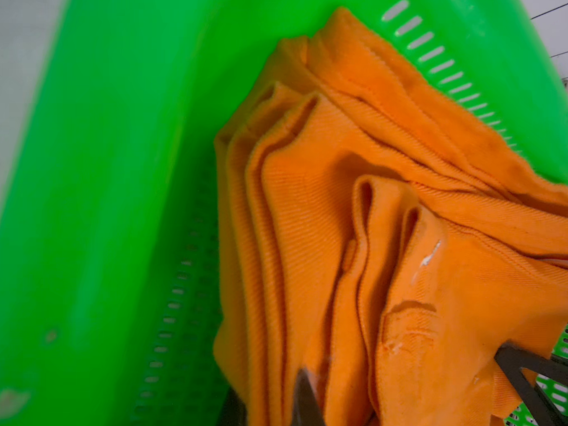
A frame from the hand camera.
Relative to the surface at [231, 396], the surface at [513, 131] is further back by 9.6 centimetres.
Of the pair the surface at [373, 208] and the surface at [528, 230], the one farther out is the surface at [528, 230].
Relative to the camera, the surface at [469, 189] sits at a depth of 16.4 centimetres.
